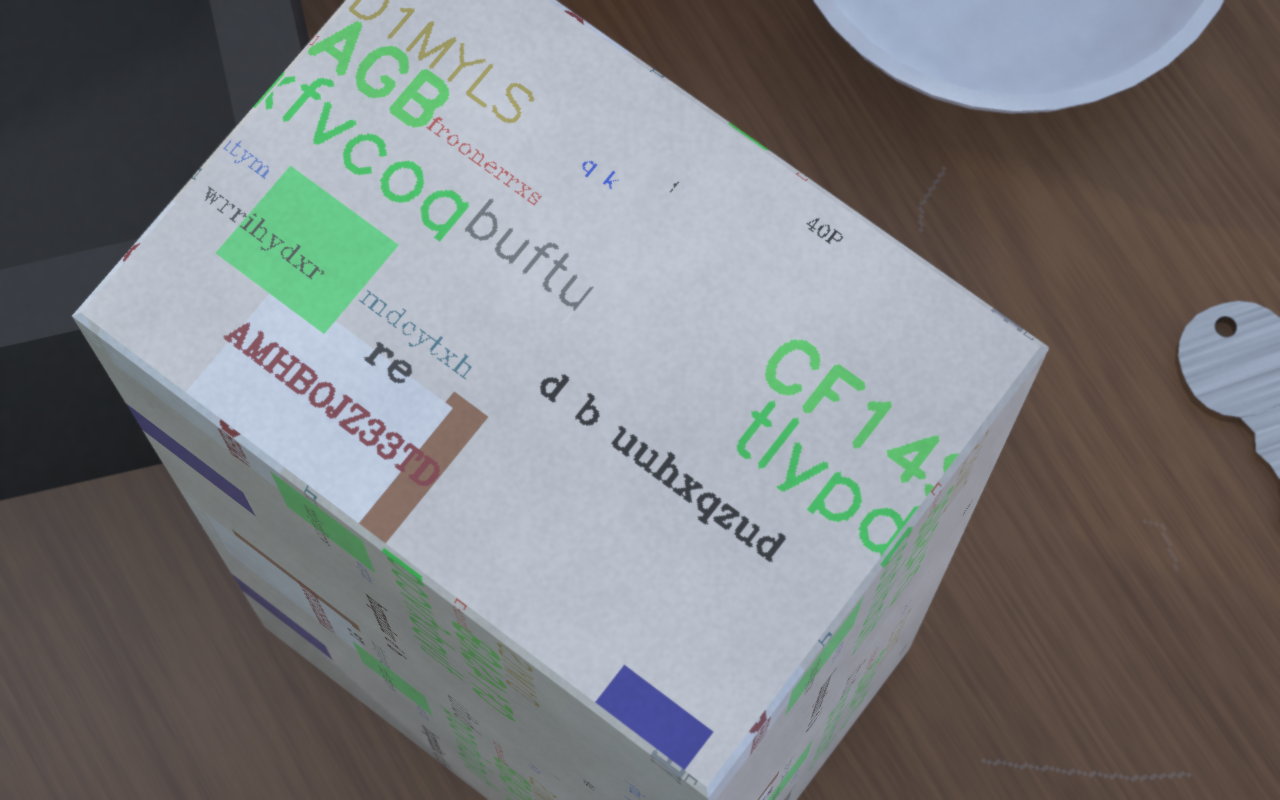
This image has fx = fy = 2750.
Guess how far the spot at (1078,42) is from the lens. I need it in inches. A rough figure will do. Return JSON. -> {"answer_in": 20}
Is the box @ (558,406) set back farther from the camera than the key @ (1236,373)? Return JSON. -> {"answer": false}
Length of the straight line joining the box @ (558,406) and the key @ (1236,373)? I need it in inches. A rough figure will do. Return JSON. -> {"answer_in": 8}
What distance is there between the spot at (332,214) and the spot at (170,14)? I need it in inches. A rough figure will do. Return JSON. -> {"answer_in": 8}
